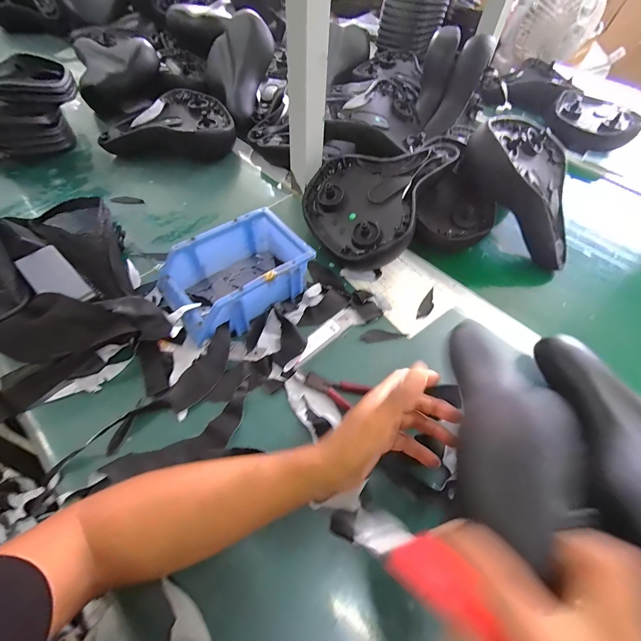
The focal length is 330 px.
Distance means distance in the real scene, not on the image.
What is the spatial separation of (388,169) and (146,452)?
19.71 inches

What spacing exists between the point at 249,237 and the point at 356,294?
178 mm

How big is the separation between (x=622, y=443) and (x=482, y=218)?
0.354 meters

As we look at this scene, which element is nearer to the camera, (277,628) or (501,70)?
(277,628)

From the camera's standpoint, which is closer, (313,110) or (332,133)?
(313,110)

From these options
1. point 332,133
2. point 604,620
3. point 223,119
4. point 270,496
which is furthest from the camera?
point 223,119

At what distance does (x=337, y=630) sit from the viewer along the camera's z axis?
13.51 inches

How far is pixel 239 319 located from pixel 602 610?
37.2cm

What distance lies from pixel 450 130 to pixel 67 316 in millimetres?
741

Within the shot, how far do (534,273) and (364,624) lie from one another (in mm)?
550

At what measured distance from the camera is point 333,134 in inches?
23.71

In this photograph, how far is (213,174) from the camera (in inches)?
25.49

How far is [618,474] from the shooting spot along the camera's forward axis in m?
0.303

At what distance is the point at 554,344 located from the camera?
40.1 centimetres

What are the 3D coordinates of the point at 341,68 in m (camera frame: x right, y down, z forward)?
(0.058, -0.679, 0.879)

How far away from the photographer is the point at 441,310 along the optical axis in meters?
0.465

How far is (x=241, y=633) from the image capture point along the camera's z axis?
0.342 meters

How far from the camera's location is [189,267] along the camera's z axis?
1.445ft

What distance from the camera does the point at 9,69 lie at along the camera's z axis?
0.651m

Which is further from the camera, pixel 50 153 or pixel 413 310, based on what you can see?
pixel 50 153

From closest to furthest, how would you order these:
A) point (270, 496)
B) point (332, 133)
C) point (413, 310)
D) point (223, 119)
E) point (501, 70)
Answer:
point (270, 496) → point (413, 310) → point (332, 133) → point (223, 119) → point (501, 70)

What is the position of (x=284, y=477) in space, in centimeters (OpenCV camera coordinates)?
(-3.0, 13.0, 27.0)

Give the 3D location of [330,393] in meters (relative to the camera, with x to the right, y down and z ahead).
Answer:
(0.012, 0.086, 0.384)
